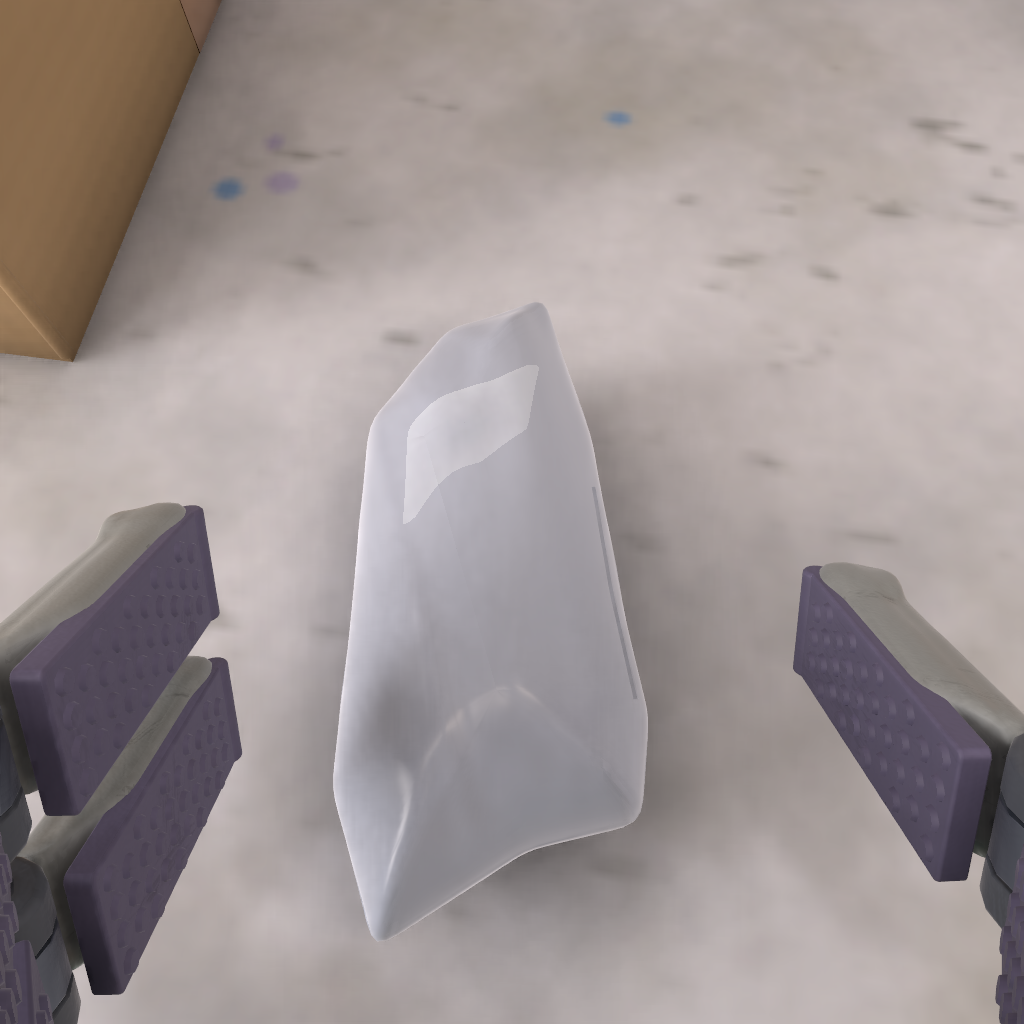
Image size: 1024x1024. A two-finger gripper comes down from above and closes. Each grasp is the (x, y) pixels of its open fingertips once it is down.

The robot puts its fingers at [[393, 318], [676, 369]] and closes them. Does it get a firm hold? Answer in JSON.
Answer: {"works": false, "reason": "off_balance"}

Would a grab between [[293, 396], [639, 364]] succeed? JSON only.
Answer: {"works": false, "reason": "off_balance"}

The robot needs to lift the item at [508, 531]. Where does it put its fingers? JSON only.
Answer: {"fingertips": [[298, 617], [661, 563]]}

